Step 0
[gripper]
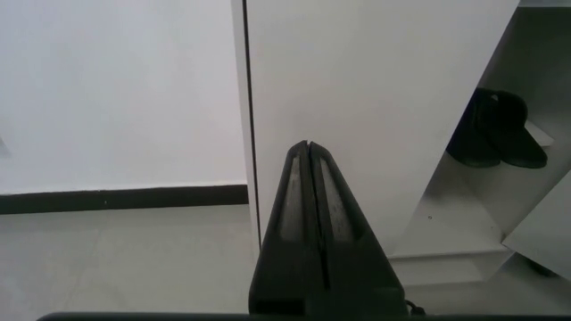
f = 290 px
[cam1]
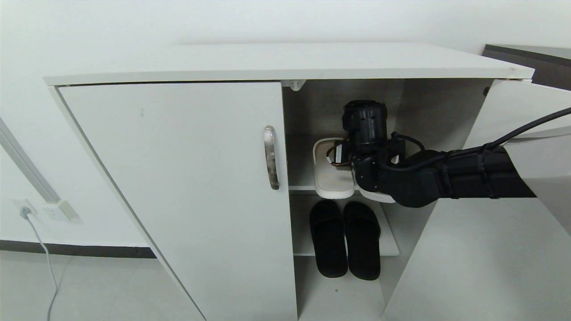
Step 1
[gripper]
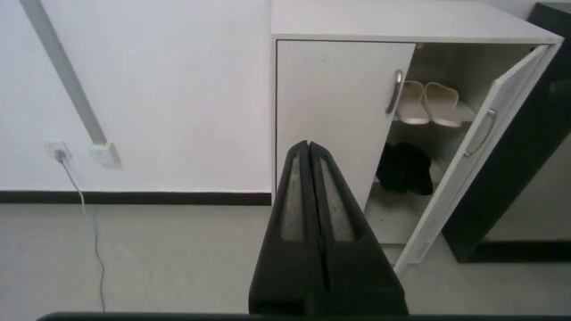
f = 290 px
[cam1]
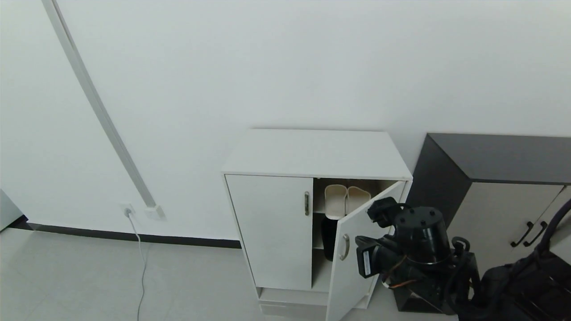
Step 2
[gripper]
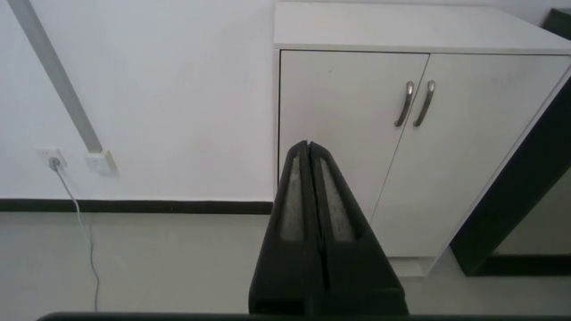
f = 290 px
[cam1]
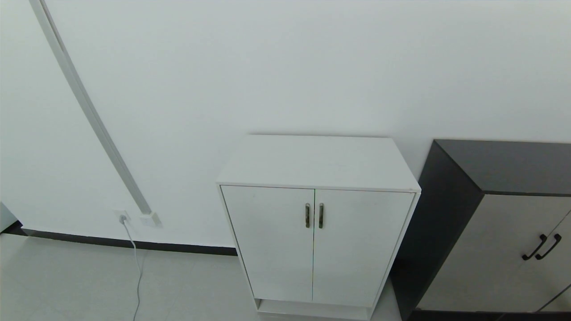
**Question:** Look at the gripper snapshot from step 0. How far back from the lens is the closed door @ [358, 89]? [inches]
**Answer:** 10.3 in

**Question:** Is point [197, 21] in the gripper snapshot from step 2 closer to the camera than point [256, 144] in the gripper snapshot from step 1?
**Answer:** yep

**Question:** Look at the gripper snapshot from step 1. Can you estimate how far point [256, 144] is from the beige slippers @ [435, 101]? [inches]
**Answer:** 20.3 in

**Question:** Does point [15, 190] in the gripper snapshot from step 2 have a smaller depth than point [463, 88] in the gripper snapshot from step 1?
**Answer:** nope

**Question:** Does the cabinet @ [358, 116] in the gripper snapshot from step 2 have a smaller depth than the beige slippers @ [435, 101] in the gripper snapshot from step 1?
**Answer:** yep

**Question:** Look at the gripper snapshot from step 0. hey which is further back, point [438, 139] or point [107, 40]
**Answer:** point [107, 40]

